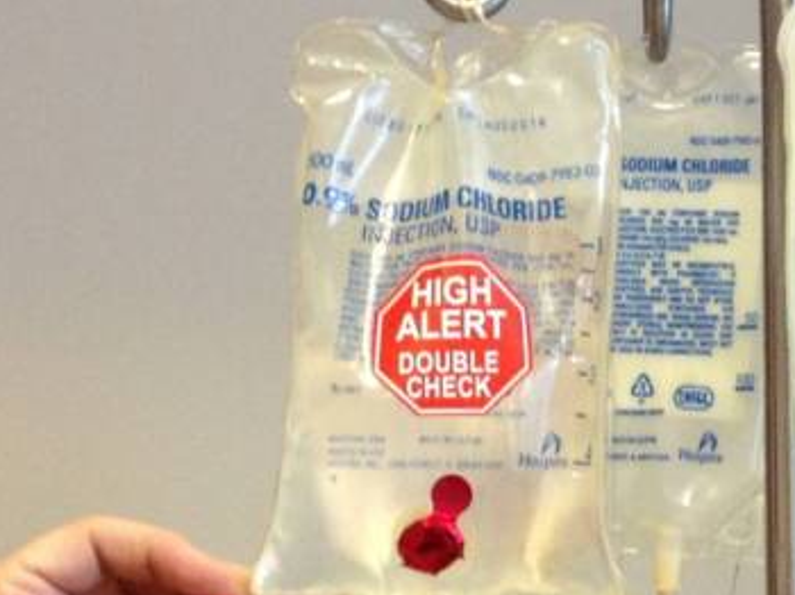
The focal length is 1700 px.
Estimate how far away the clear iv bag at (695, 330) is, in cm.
85.5
